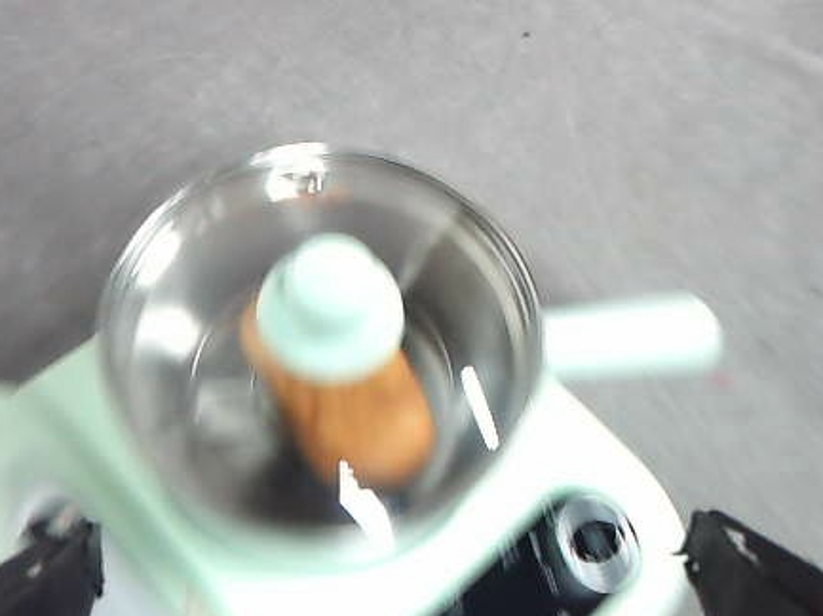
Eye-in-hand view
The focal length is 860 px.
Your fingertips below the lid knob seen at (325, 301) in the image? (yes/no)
Yes.
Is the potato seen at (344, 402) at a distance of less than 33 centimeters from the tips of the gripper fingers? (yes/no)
yes
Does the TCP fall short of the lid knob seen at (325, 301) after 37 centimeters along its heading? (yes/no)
no
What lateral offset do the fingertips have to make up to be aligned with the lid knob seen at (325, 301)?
To be in line with the lid knob seen at (325, 301), the fingertips should slide 2.4 centimeters left.
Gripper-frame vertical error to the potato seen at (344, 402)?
The up/down offset of the potato seen at (344, 402) from the tool axis, in the gripper's frame, is 5.8 centimeters down.
